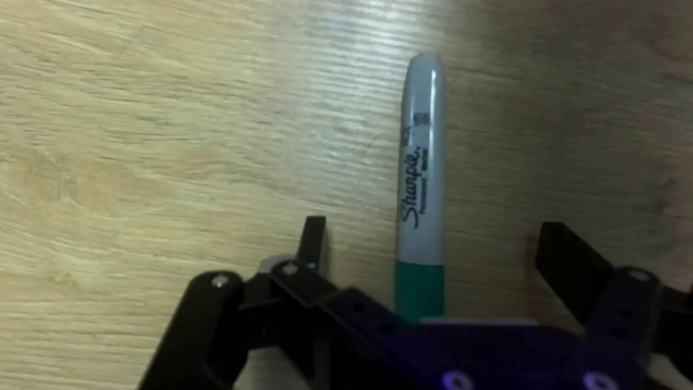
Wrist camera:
Prompt: Quick check: how far is the spot at 107,154 from the green marker at 423,189? A rough figure will do.
Response: ~14 centimeters

Prompt: Estimate the real-world distance between the spot at 601,359 and the spot at 141,284. A rough figure will do.
Response: ~18 centimeters

Prompt: What distance separates the spot at 344,50 from the camera? A rough figure will do.
Response: ~18 centimeters

Prompt: Is the green marker at 423,189 nearer than 6.6 centimeters to the camera or not? (Y/N)
Response: N

Prompt: What depth would a depth sensor at the camera report for the spot at 601,359? A rough figure will do.
Response: ~8 centimeters

Prompt: whats closer to the camera the spot at 300,33 or the spot at 633,325
Response: the spot at 633,325

